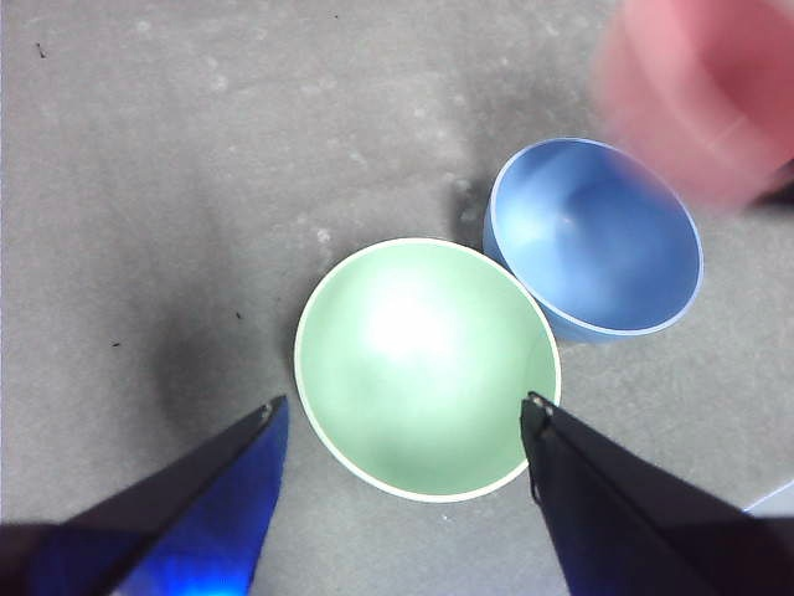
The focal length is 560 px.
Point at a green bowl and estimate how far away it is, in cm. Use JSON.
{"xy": [423, 347], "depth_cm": 37.8}
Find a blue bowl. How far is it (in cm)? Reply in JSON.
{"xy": [599, 241], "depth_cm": 43.9}
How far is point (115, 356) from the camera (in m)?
0.35
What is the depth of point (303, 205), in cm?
42.8
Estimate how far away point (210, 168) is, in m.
0.43
